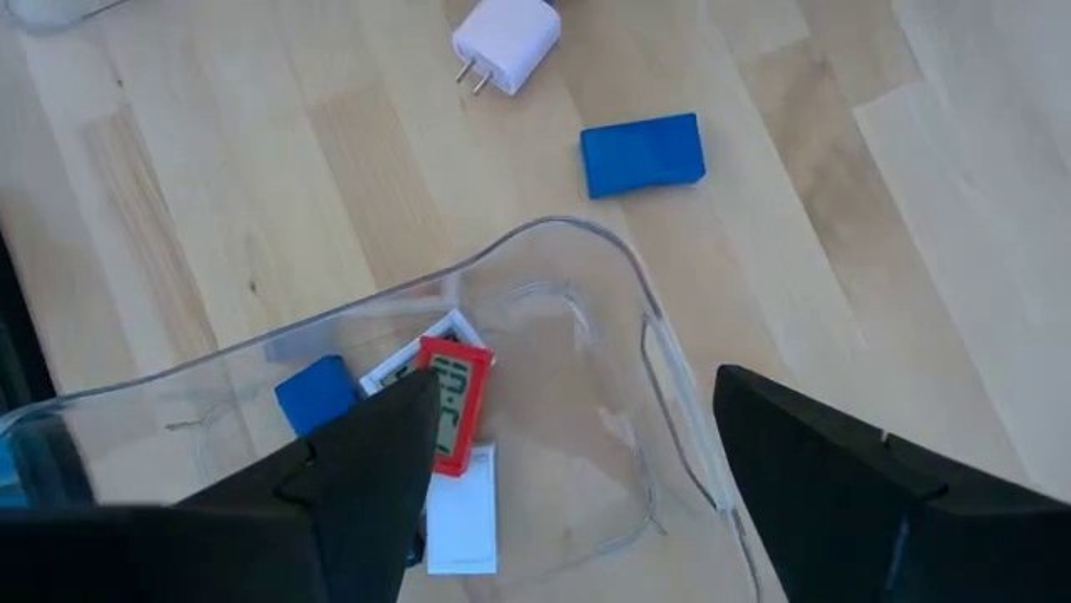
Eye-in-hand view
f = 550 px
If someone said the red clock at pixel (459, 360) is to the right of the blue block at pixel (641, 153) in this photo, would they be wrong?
yes
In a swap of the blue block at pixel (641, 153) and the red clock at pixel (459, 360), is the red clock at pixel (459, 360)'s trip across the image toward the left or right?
right
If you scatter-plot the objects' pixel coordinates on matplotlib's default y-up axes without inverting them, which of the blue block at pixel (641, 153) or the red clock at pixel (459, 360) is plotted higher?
the red clock
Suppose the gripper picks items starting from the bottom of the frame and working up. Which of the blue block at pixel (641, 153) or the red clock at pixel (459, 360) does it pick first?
the red clock
